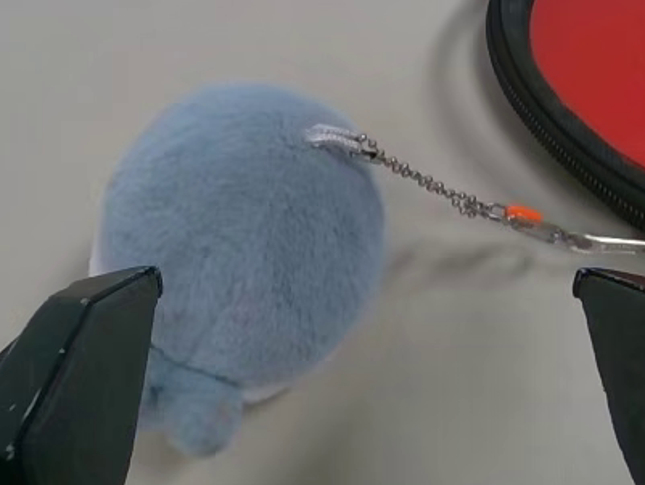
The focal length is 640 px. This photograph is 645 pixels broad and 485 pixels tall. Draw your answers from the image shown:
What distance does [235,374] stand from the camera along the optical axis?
0.13 metres

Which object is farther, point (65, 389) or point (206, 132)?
point (206, 132)

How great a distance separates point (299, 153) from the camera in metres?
0.13

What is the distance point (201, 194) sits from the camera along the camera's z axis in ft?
0.42

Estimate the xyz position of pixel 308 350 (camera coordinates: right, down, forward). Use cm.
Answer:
(-0.3, 2.3, 13.4)

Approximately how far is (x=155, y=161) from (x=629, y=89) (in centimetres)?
14.1

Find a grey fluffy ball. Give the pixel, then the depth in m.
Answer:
(242, 232), 0.128 m

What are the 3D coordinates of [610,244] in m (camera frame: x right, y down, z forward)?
(0.074, 0.000, 0.164)

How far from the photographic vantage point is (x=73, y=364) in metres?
0.07

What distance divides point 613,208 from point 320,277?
0.290 ft

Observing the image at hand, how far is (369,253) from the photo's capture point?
0.14m

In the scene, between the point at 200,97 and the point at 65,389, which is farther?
the point at 200,97

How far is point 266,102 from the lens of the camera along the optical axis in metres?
0.14

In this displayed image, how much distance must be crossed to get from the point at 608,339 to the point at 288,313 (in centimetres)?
6.1

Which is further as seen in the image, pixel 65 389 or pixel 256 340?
pixel 256 340

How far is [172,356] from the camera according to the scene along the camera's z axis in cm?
12.5

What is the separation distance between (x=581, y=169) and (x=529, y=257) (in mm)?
28

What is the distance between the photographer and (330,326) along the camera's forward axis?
13.6 cm
